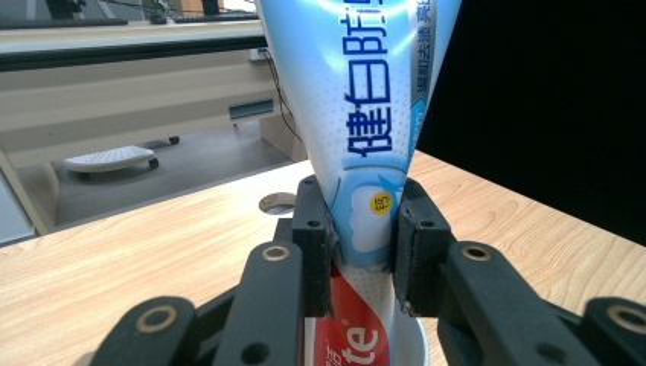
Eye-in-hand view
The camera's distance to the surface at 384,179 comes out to 3.3 inches.
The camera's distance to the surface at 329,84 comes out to 3.1 inches.
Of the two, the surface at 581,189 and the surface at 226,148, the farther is the surface at 226,148.
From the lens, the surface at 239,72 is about 55.4 inches away.
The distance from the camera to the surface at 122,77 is 47.2 inches.
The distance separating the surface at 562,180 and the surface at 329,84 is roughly 30.0 inches.
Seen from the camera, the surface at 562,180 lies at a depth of 26.2 inches.
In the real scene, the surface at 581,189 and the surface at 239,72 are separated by 49.2 inches, point to point.
